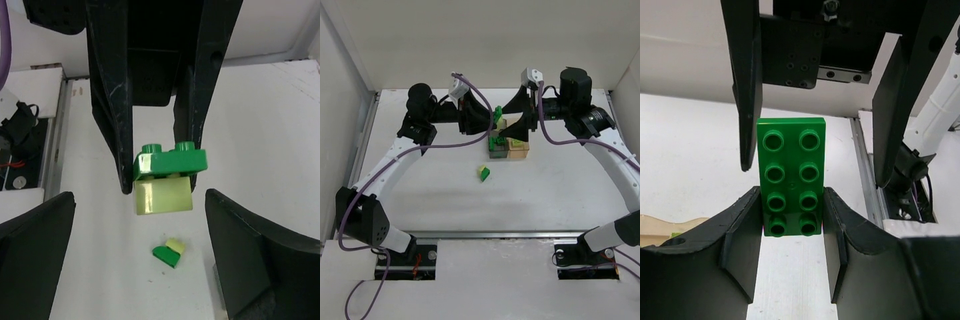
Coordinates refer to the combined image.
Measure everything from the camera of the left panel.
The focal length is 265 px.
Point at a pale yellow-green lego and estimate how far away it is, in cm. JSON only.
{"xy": [164, 197], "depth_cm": 14.7}
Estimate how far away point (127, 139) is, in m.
0.154
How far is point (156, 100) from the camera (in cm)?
20.8
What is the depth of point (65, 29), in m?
0.245
